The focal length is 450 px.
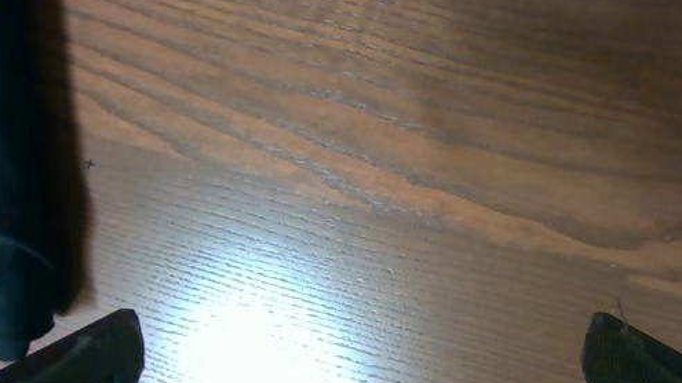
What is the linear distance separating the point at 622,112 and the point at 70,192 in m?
0.305

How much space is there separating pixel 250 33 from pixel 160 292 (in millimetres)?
154

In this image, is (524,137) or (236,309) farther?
(236,309)

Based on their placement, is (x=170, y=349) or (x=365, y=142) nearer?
(x=365, y=142)

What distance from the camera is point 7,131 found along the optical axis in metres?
0.253

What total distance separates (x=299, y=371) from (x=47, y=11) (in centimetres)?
24.9

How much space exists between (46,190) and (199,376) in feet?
0.458

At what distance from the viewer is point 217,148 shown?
0.250 meters

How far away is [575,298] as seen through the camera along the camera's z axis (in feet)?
0.754

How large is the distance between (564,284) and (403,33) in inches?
6.18

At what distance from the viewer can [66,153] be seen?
26.3 cm

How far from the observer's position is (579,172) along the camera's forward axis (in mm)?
225

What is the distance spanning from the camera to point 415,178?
0.777ft

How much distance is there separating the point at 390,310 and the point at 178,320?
121 millimetres

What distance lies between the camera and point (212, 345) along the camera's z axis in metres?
0.259

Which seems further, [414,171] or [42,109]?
[42,109]

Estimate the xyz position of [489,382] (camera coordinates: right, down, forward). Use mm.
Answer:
(81, 103, 239)

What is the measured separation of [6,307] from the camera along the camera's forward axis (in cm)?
25.4

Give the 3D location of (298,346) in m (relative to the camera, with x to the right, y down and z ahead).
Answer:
(-0.023, 0.086, 0.252)

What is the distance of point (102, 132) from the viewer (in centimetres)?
25.9

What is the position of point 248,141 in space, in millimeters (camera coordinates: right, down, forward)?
(-50, -28, 248)
